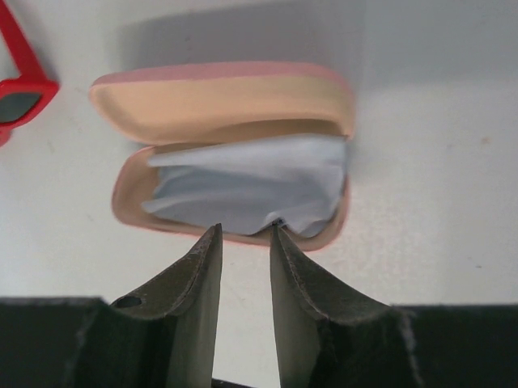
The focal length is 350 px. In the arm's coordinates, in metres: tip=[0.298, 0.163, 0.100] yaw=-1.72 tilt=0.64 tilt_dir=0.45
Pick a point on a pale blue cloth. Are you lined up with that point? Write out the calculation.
Pale blue cloth: at (251, 182)
Spot straight below the gripper: (292, 181)
Offset right in the image ≈ -0.027 m
Offset up in the image ≈ -0.004 m
Image right, in the arm's axes = (cos(yaw), sin(yaw)) = (cos(-1.72), sin(-1.72)) = (-0.149, -0.989)
Image up, in the arm's axes = (-sin(yaw), cos(yaw)) = (0.989, -0.149)
Move = offset right · image right + offset up · image up = -0.027 · (-0.149, -0.989) + (-0.004) · (0.989, -0.149) = (0.000, 0.027) m
Goal = tip + move = (0.298, 0.163) + (0.000, 0.027) = (0.298, 0.190) m
Distance to move = √(0.000² + 0.027²) = 0.027 m
Lined up (within 0.02 m)? 0.027 ≥ 0.02, so no
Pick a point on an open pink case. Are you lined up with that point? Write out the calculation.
Open pink case: at (227, 100)
Spot straight below the gripper: (292, 181)
Offset right in the image ≈ -0.039 m
Offset up in the image ≈ 0.047 m
Image right, in the arm's axes = (cos(yaw), sin(yaw)) = (cos(-1.72), sin(-1.72)) = (-0.149, -0.989)
Image up, in the arm's axes = (-sin(yaw), cos(yaw)) = (0.989, -0.149)
Move = offset right · image right + offset up · image up = -0.039 · (-0.149, -0.989) + 0.047 · (0.989, -0.149) = (0.052, 0.032) m
Goal = tip + move = (0.298, 0.163) + (0.052, 0.032) = (0.350, 0.195) m
Distance to move = √(0.052² + 0.032²) = 0.061 m
Lined up (within 0.02 m)? 0.061 ≥ 0.02, so no
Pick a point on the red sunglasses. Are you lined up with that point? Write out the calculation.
Red sunglasses: at (8, 100)
Spot straight below the gripper: (292, 181)
Offset right in the image ≈ -0.219 m
Offset up in the image ≈ 0.040 m
Image right, in the arm's axes = (cos(yaw), sin(yaw)) = (cos(-1.72), sin(-1.72)) = (-0.149, -0.989)
Image up, in the arm's axes = (-sin(yaw), cos(yaw)) = (0.989, -0.149)
Move = offset right · image right + offset up · image up = -0.219 · (-0.149, -0.989) + 0.040 · (0.989, -0.149) = (0.072, 0.211) m
Goal = tip + move = (0.298, 0.163) + (0.072, 0.211) = (0.370, 0.374) m
Distance to move = √(0.072² + 0.211²) = 0.223 m
Lined up (within 0.02 m)? 0.223 ≥ 0.02, so no
